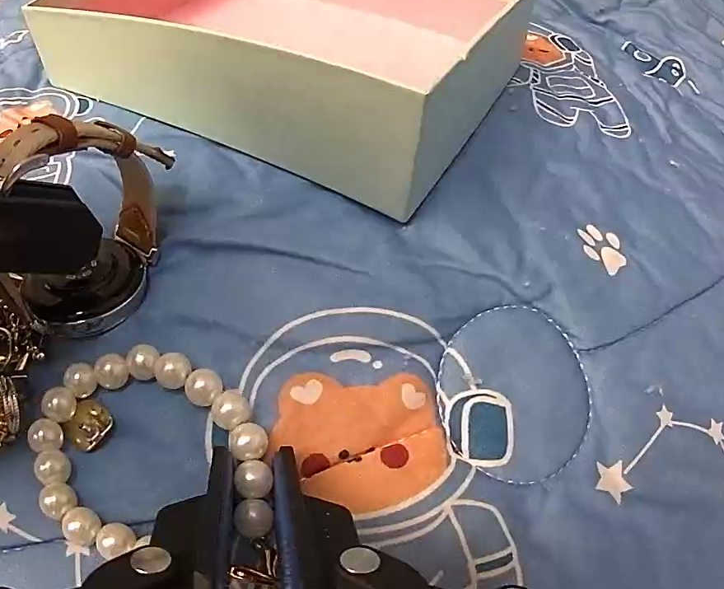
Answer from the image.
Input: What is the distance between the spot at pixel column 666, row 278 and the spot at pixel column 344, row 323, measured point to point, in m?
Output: About 0.126 m.
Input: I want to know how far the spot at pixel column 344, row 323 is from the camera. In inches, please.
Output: About 5.6 in.
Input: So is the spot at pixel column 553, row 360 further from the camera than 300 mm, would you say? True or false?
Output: False.
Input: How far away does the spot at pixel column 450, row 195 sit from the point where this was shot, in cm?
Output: About 17.5 cm.
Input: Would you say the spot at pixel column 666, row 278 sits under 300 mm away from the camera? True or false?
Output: True.
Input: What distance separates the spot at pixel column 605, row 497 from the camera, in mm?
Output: About 121 mm.
